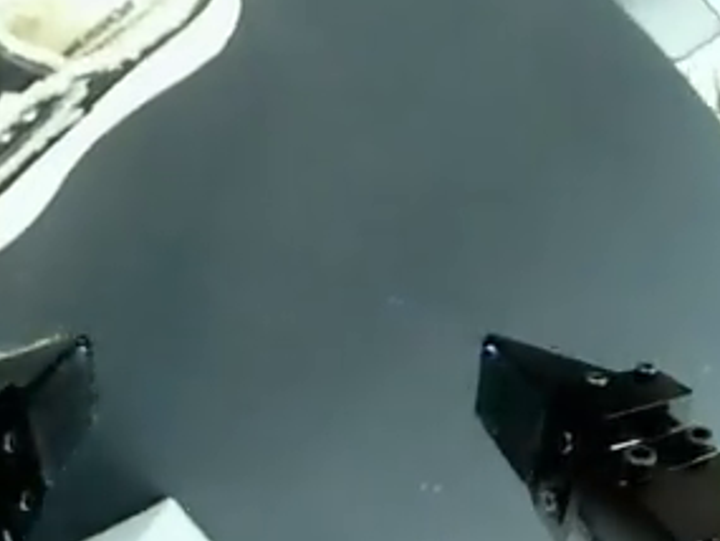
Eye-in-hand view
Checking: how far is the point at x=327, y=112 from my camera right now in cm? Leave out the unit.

26.9

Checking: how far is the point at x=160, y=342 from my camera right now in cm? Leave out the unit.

27.2

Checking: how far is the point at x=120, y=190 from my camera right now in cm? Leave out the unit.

26.9

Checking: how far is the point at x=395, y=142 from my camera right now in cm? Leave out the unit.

27.0

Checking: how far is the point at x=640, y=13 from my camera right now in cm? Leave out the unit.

87.3

